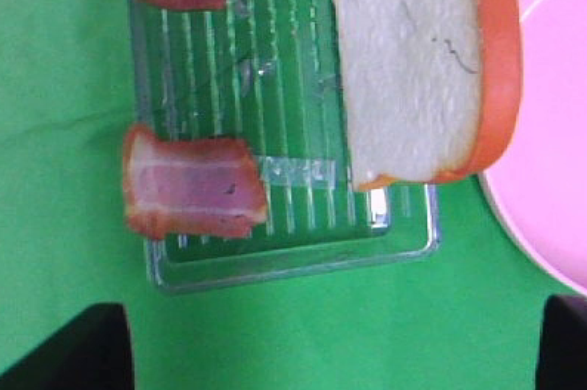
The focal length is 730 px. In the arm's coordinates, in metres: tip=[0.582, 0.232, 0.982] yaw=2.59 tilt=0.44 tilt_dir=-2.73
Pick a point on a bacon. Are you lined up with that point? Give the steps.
Bacon: pixel (182, 185)
Where the gripper would land: (191, 219)
Gap right in the image ≈ -0.005 m
Gap up in the image ≈ 0.016 m
Image right, in the arm's axes = (cos(yaw), sin(yaw)) = (cos(2.59), sin(2.59)) = (-0.852, 0.524)
Image up, in the arm's axes = (-sin(yaw), cos(yaw)) = (-0.524, -0.852)
Move = gap right · image right + gap up · image up = -0.005 · (-0.852, 0.524) + 0.016 · (-0.524, -0.852) = (-0.004, -0.016) m
Target = tip + move = (0.582, 0.232) + (-0.004, -0.016) = (0.578, 0.216) m
Length of the move = √((-0.004)² + (-0.016)²) = 0.016 m
Lined up (within 0.02 m)? 0.016 < 0.02, so yes
